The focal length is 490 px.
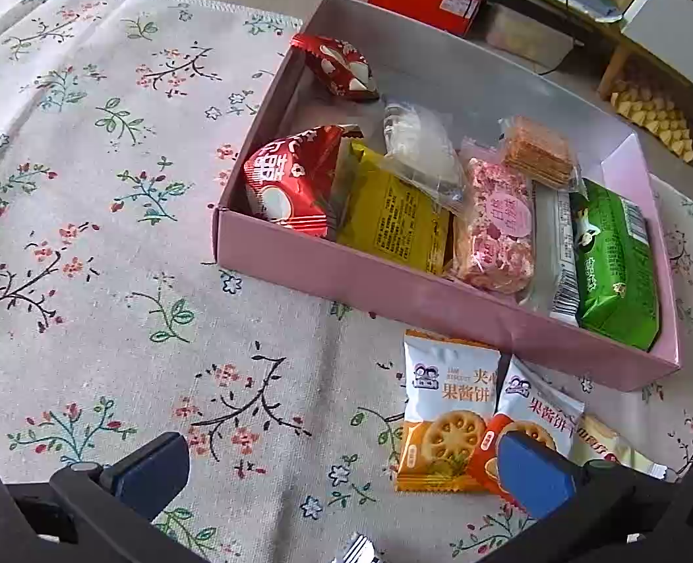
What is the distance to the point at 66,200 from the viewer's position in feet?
0.700

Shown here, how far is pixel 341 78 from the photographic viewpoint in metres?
0.250

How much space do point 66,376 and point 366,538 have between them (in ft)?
0.459

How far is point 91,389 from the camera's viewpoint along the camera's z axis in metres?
0.178

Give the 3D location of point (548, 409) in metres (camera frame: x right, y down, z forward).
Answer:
(0.096, 0.059, 0.213)

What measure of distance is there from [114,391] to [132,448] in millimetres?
25

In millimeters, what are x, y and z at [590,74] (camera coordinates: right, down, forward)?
(590, -516, 1016)

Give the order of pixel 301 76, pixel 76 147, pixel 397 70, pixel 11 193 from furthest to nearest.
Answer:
pixel 397 70 > pixel 301 76 > pixel 76 147 > pixel 11 193

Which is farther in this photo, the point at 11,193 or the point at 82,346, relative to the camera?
the point at 11,193

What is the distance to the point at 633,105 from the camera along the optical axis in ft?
3.235

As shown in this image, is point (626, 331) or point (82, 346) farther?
point (626, 331)

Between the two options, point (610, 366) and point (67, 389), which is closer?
point (67, 389)

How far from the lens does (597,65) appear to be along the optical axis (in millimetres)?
1000

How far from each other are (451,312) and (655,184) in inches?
11.08

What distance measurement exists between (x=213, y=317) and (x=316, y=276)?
0.156ft

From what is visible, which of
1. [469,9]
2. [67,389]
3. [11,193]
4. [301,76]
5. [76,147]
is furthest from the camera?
[469,9]

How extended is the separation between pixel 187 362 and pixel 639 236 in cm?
25.2

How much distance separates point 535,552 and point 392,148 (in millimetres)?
192

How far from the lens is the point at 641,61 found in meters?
1.013

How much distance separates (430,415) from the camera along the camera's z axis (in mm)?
204

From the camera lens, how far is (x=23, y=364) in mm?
174

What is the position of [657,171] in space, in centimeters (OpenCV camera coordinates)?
(70.3, -26.4, 93.7)

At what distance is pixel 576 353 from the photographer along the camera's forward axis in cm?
22.4
